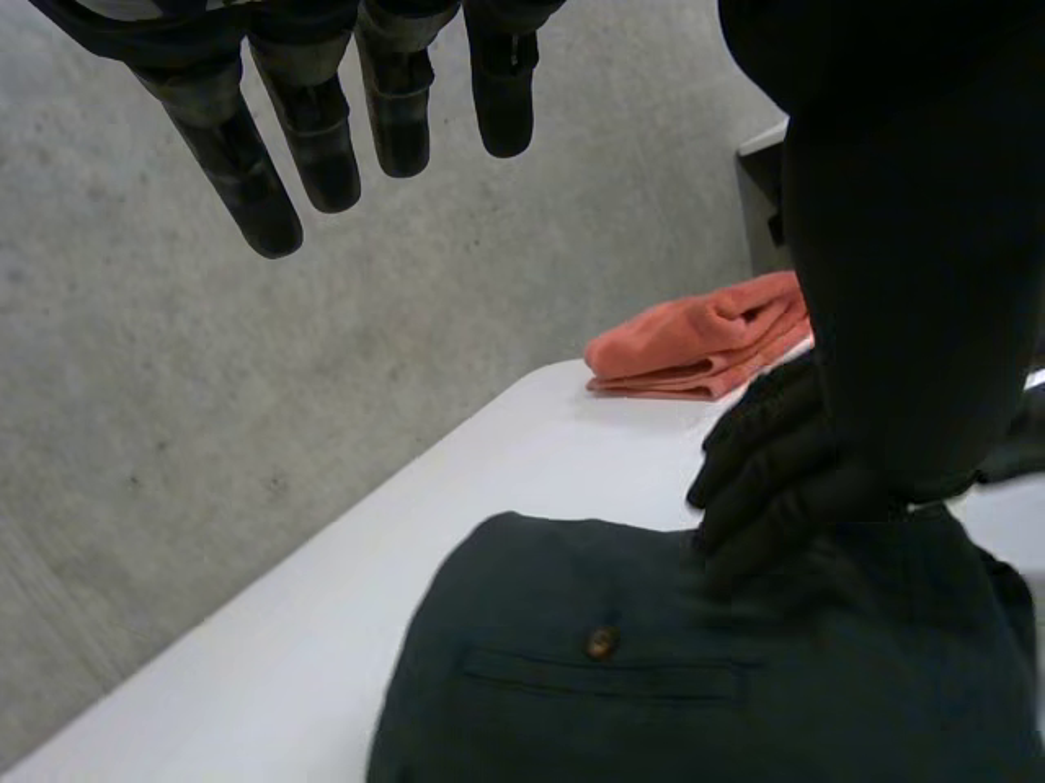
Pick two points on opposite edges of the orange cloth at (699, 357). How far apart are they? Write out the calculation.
Physical size: about 10.3 cm
Edge pixels: (683, 297), (711, 399)
Size in the image = sqrt((711 - 683)^2 + (399 - 297)^2) = 106 px
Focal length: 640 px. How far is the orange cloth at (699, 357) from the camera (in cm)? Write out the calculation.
Depth = focal length * physical size / size in the image = 640 * 10.3 / 106 = 62.2 cm
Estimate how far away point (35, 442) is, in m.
0.54
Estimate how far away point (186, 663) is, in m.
0.55
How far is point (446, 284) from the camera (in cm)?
88.8
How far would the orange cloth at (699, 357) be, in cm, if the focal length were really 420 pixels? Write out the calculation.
Depth = focal length * physical size / size in the image = 420 * 10.3 / 106 = 40.8 cm
